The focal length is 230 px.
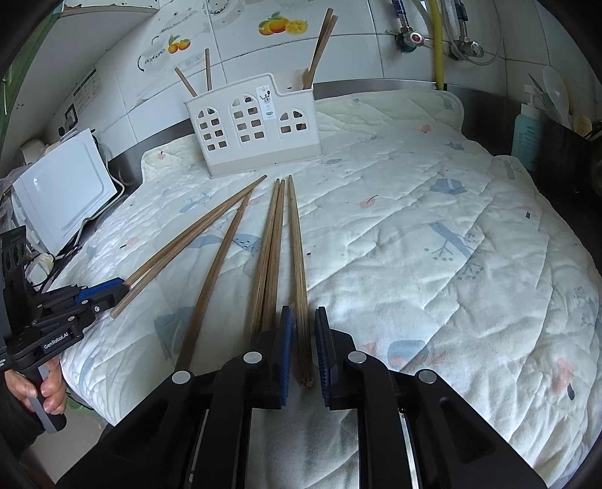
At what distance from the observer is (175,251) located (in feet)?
0.669

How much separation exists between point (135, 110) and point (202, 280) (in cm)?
62.1

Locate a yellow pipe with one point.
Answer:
(438, 41)

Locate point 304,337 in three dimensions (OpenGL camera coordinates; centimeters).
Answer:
(0.2, -4.2, -11.5)

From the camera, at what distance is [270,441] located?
7.9 centimetres

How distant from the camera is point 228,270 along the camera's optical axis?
0.174 metres

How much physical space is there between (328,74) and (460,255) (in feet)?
1.431

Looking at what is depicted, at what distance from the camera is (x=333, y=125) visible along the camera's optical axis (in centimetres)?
40.7

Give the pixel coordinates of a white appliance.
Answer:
(64, 188)

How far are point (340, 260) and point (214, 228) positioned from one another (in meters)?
0.137

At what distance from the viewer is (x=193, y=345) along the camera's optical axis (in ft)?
0.409

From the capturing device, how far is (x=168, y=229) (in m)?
0.249

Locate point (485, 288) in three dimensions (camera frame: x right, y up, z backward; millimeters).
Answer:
(116, -20, -111)

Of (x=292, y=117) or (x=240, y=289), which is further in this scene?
(x=292, y=117)

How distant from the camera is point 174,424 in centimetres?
4.3

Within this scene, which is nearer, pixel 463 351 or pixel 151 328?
pixel 463 351

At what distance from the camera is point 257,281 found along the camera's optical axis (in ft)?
0.497

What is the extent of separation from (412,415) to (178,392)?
0.073 metres

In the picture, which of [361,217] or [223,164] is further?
[223,164]
